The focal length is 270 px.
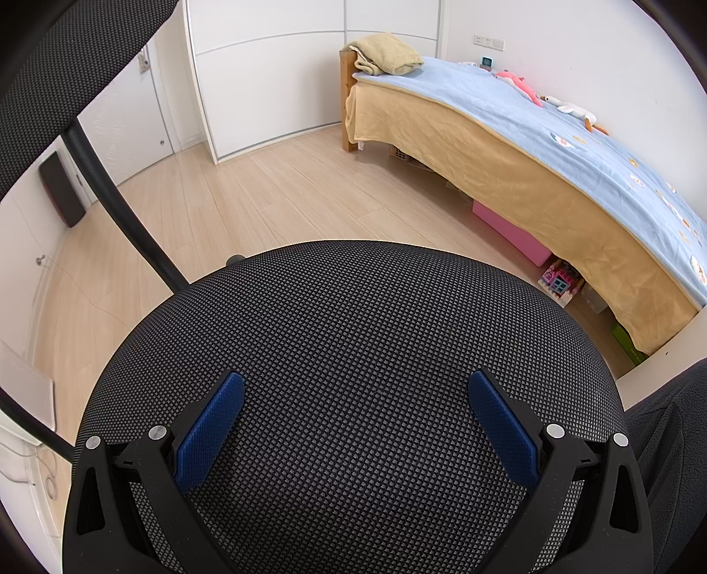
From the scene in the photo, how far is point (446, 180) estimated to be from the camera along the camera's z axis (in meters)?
1.057

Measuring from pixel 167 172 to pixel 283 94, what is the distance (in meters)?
0.861

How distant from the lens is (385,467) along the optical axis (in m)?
0.085

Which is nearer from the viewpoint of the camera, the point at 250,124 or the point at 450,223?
the point at 450,223

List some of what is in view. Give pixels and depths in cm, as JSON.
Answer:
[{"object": "office chair", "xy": [353, 318], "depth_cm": 12.5}, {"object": "pink box", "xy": [512, 233], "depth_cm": 79.2}, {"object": "bed", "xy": [552, 146], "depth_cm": 46.7}]

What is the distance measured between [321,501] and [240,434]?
0.041 meters

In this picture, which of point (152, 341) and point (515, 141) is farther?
point (515, 141)

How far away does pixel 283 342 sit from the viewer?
0.383 feet

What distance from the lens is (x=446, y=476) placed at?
8.2 centimetres

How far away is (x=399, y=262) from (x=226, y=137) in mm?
1496

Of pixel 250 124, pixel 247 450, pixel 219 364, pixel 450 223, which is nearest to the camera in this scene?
pixel 247 450

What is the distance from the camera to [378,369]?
110mm

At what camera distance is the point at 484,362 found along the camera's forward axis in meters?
0.111

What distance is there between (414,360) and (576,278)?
85.1 centimetres

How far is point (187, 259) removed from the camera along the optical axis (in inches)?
31.59

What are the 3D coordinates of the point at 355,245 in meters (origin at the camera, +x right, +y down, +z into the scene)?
(-0.001, -0.031, 0.158)

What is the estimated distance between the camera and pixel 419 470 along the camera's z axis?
0.084 metres

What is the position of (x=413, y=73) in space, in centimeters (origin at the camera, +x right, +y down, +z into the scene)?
(23.4, -92.7, 81.2)
